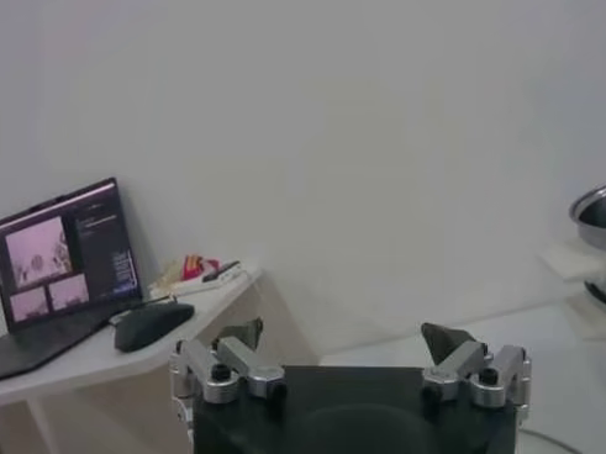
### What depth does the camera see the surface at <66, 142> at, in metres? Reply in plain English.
Its depth is about 0.846 metres.

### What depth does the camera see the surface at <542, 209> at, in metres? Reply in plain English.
Its depth is about 0.642 metres.

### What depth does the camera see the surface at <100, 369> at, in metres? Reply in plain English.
Its depth is about 0.493 metres.

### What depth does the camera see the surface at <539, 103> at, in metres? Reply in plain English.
Its depth is about 0.614 metres.

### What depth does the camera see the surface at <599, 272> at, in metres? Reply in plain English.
Its depth is about 0.325 metres.

